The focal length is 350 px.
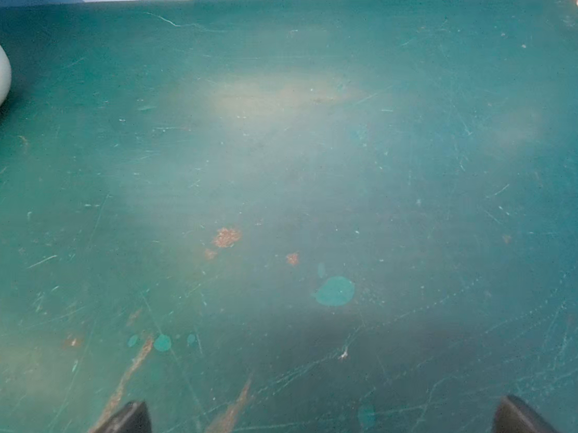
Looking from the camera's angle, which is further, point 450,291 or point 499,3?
point 499,3

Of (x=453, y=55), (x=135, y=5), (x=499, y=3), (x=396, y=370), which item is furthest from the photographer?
(x=135, y=5)

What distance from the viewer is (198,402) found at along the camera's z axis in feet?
0.498

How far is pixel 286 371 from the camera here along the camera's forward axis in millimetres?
155

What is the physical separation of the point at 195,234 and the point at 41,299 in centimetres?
8.1

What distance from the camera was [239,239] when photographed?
0.647ft

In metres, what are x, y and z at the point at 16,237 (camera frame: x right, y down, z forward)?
(-0.155, 0.011, 0.213)

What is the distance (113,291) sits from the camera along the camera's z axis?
18.6cm

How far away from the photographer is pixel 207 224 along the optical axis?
0.675ft

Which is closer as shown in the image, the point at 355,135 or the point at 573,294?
the point at 573,294

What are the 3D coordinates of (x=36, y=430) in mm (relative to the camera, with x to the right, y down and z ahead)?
(-104, 83, 153)

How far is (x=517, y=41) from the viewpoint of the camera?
0.928ft

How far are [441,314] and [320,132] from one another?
136mm

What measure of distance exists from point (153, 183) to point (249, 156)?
62 millimetres

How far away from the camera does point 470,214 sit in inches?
7.52

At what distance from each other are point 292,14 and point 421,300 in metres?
0.287

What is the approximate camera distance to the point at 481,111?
0.238 meters

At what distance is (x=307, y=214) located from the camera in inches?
7.98

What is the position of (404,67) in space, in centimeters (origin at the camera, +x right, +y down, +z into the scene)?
(9.4, -11.2, 27.6)

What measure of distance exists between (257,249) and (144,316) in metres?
0.063

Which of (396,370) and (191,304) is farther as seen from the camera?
(191,304)

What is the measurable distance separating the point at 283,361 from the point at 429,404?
0.064 metres

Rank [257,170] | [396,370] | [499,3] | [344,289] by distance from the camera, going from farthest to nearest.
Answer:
[499,3], [257,170], [344,289], [396,370]
